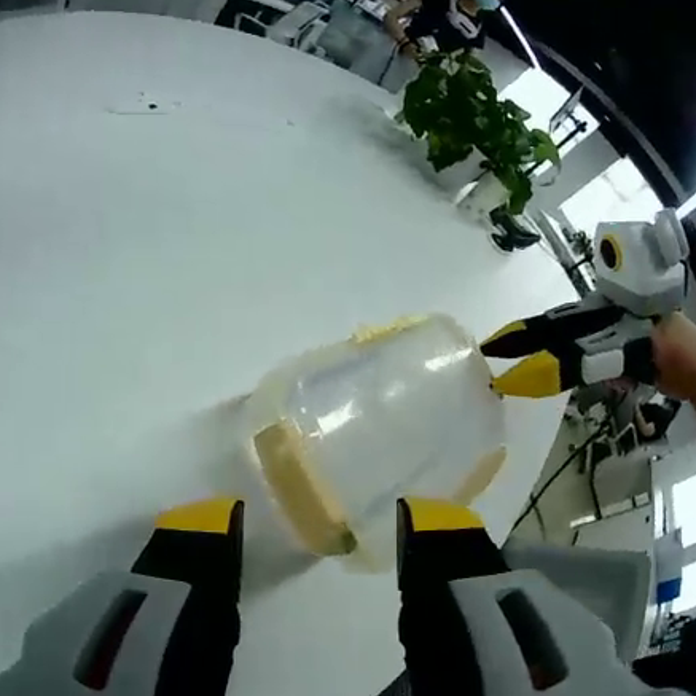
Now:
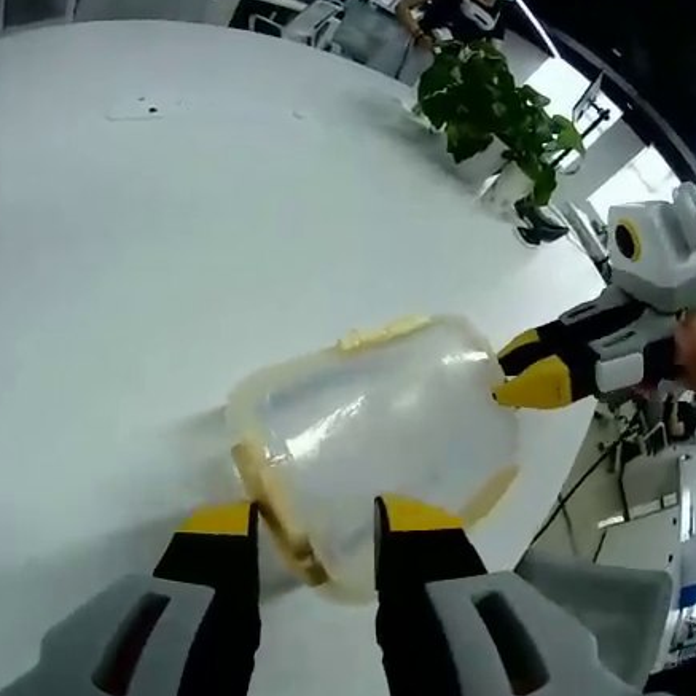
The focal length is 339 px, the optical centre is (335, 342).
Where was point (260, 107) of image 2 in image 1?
[253, 110]
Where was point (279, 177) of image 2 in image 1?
[273, 180]
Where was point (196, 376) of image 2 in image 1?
[205, 369]
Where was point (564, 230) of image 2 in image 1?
[536, 237]
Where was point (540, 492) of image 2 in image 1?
[518, 483]
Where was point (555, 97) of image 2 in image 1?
[534, 111]
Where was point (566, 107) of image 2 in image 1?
[543, 118]
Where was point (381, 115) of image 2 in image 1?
[365, 122]
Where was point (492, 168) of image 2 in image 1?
[470, 176]
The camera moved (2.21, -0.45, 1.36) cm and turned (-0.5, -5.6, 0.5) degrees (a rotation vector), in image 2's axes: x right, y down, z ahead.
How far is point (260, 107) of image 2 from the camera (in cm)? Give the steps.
Same point in image 1: (253, 110)
Lens distortion: too large to triangulate
Estimated depth ≈ 36.7 cm
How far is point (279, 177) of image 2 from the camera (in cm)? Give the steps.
Same point in image 1: (273, 180)
Lens distortion: too large to triangulate
Estimated depth ≈ 30.8 cm
